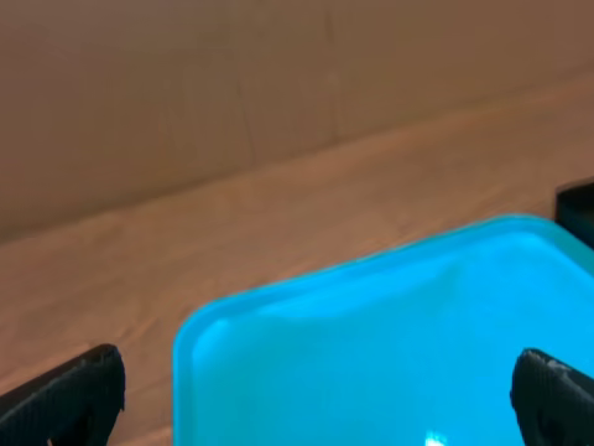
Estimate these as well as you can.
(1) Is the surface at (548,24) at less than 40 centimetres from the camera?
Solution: no
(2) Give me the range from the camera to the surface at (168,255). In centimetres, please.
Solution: 50.0 centimetres
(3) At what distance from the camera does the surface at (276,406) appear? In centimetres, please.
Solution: 31.7 centimetres
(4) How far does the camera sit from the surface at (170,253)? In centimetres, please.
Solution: 50.4 centimetres
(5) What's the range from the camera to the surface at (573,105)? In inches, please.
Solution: 26.9 inches
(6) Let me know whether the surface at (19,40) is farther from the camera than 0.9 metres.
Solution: no
